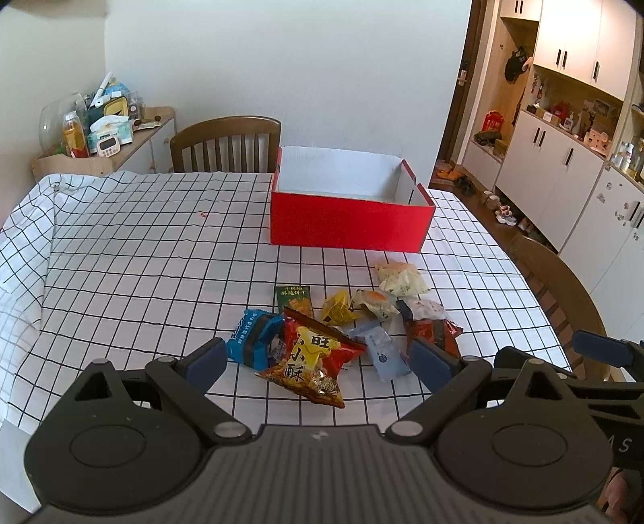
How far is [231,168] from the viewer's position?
1.149 m

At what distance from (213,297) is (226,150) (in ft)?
2.881

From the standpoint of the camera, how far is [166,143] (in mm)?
1041

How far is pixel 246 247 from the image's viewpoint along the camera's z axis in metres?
0.511

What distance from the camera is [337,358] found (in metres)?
0.323

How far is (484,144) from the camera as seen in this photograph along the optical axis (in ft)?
8.461

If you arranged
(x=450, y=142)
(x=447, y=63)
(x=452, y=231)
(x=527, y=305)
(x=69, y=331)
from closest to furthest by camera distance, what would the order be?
(x=69, y=331) → (x=527, y=305) → (x=452, y=231) → (x=447, y=63) → (x=450, y=142)

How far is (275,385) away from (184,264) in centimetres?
26.0

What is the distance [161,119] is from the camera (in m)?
1.017

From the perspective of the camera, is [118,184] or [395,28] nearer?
[118,184]

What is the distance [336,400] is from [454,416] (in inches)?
9.98

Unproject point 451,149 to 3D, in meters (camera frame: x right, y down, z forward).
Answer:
(1.495, -1.341, 2.979)

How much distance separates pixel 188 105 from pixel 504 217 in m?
2.473

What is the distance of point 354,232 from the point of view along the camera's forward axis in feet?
1.670

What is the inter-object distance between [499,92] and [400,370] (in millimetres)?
3309

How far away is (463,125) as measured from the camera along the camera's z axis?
2.723 m

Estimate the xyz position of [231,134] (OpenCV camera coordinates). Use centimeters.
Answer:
(-33.6, -51.8, 104.4)

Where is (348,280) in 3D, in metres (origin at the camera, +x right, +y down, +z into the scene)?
(0.046, 0.019, 0.478)

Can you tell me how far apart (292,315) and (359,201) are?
0.215m

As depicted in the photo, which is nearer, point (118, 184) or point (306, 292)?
point (306, 292)

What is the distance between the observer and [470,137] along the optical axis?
272.1cm

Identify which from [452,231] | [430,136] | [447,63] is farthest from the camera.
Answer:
[430,136]

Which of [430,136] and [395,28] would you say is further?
[430,136]
